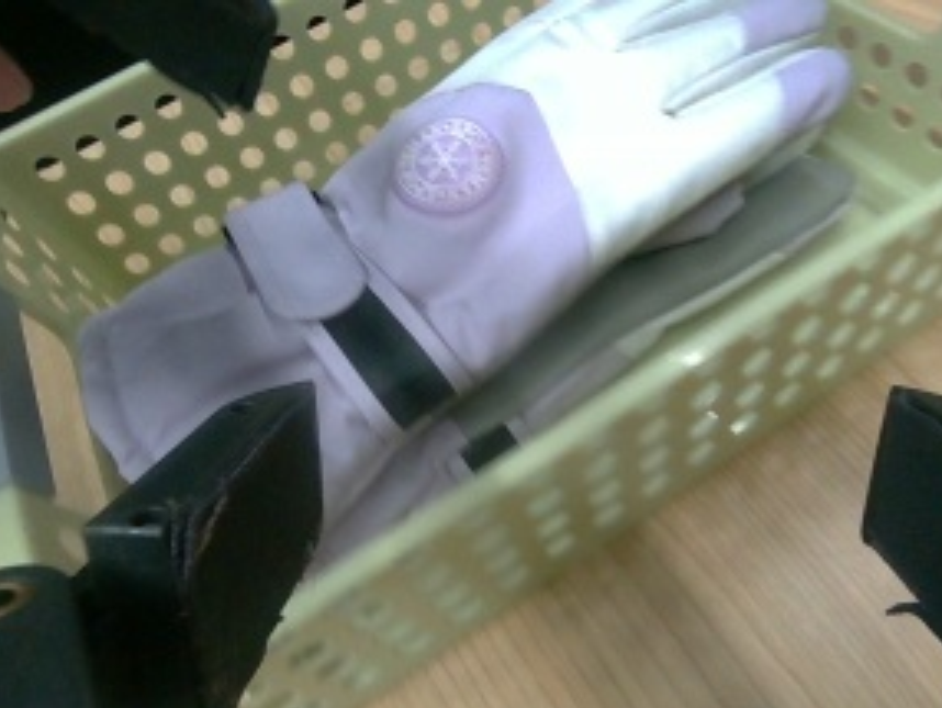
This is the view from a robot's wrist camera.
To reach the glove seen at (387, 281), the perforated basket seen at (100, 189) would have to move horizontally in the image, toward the right.
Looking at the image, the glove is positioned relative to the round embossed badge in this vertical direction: down.
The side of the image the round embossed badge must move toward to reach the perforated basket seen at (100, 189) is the left.
